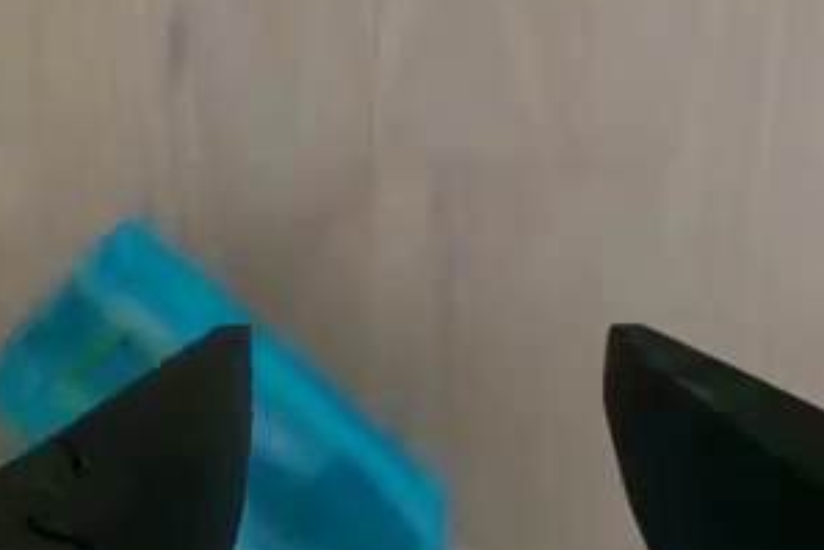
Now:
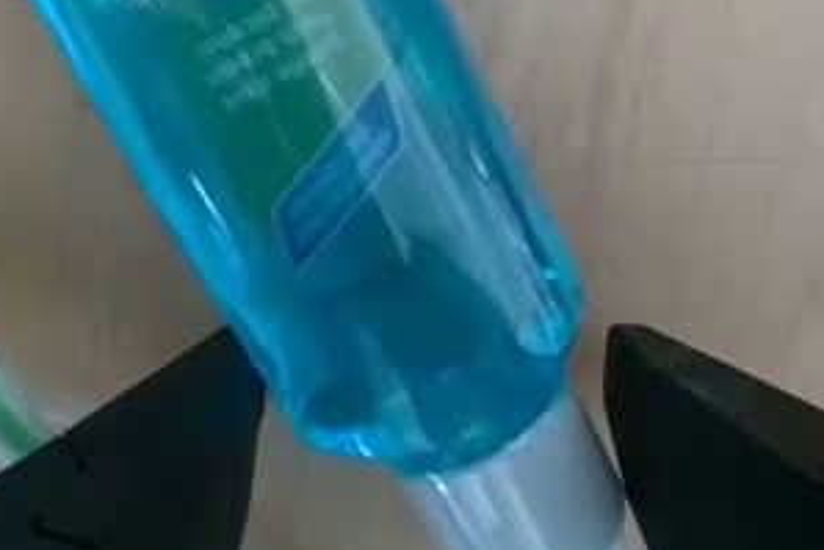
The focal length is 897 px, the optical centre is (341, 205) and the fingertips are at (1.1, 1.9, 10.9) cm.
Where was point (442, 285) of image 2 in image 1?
[350, 511]
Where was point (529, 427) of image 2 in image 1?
out of view
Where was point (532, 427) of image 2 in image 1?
out of view
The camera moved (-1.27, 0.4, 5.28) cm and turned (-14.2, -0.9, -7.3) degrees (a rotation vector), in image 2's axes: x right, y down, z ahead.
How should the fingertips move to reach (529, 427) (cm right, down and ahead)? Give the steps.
Same point in image 1: out of view, so can't triangulate
Estimated depth ~ 9.0 cm
Right of the camera = (x - centre x) * depth / focal length = (529 - 341) * 9.0 / 897 = 1.9 cm
Down from the camera = (y - centre y) * depth / focal length = (427 - 205) * 9.0 / 897 = 2.2 cm
Offset = (right, down, depth) - fingertips = (1.9, 2.2, 9.0) - (1.1, 1.9, 10.9) = (0.8, 0.3, -1.9) cm
Between the fingers? yes
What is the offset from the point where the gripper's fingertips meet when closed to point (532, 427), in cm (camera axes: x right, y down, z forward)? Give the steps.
Same point in image 1: out of view, so can't triangulate
Estimated depth ~ 9.1 cm
Right of the camera = (x - centre x) * depth / focal length = (532 - 341) * 9.1 / 897 = 1.9 cm
Down from the camera = (y - centre y) * depth / focal length = (427 - 205) * 9.1 / 897 = 2.3 cm
Offset = (right, down, depth) - fingertips = (1.9, 2.3, 9.1) - (1.1, 1.9, 10.9) = (0.8, 0.4, -1.8) cm
Between the fingers? yes
